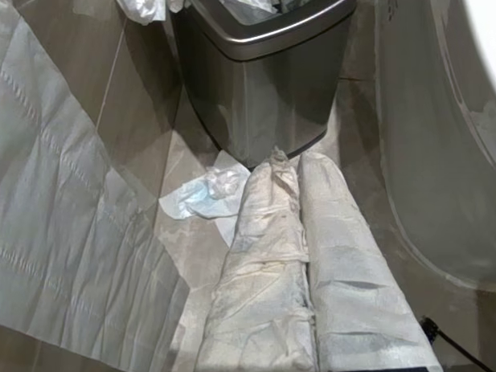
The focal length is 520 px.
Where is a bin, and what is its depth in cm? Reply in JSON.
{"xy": [264, 55], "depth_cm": 57.2}
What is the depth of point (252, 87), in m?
0.628
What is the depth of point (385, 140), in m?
0.820
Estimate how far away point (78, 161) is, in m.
0.255
